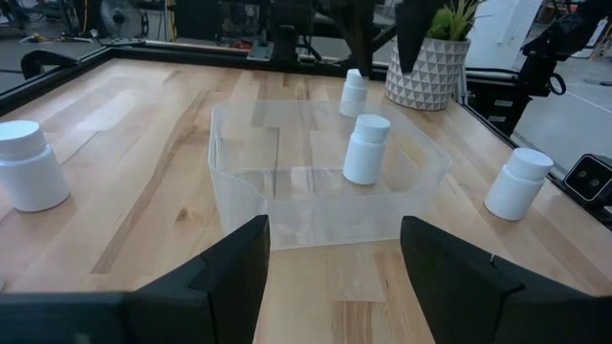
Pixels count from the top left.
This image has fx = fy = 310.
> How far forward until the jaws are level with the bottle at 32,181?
14.3 cm.
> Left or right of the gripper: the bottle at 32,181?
Left.
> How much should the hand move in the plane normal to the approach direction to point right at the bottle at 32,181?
Left: 24.2 cm, down: 3.7 cm.
